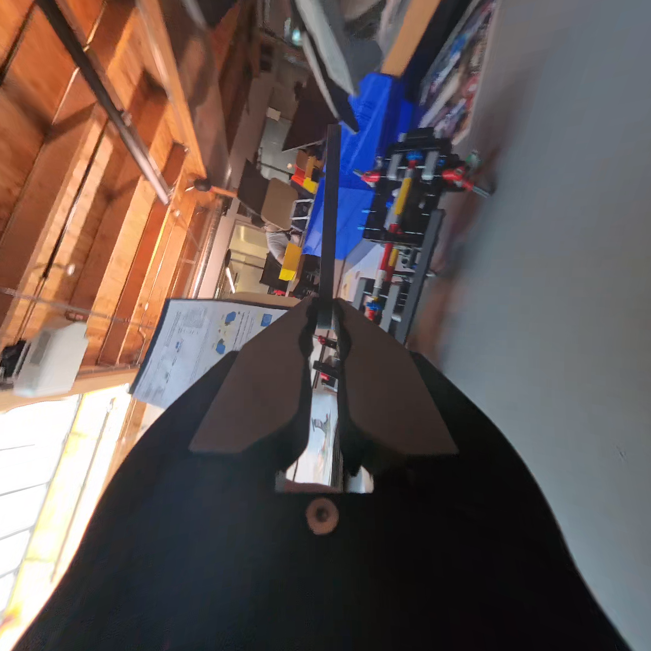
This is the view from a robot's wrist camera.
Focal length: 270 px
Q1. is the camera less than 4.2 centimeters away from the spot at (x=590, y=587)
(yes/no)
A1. no

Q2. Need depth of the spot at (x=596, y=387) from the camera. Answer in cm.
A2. 11.9

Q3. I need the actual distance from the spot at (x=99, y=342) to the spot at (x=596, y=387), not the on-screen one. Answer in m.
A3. 6.151

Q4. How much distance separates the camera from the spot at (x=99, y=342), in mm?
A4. 4742

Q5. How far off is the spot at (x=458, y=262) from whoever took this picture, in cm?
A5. 23.3

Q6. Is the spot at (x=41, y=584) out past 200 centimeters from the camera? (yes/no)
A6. yes

